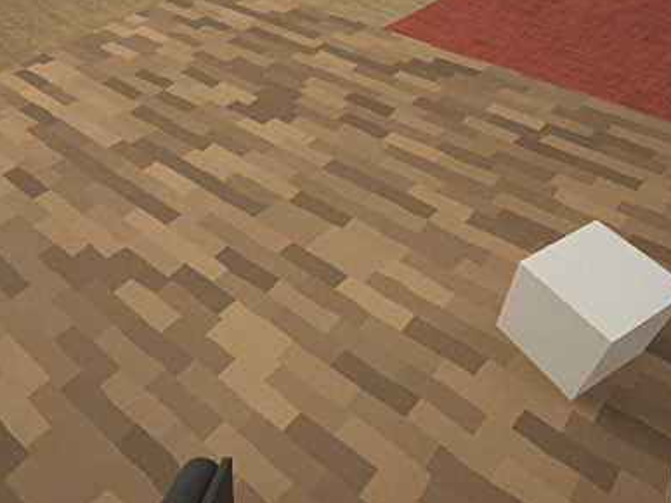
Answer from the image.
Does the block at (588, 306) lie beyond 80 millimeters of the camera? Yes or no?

yes

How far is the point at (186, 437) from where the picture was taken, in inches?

approximately 5.7 inches

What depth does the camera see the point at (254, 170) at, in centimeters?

approximately 22.7 centimeters

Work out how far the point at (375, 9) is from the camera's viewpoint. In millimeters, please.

approximately 2145 millimeters

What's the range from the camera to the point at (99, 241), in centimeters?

approximately 20.0 centimeters

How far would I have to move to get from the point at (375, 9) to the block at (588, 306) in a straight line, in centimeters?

approximately 225.3 centimeters

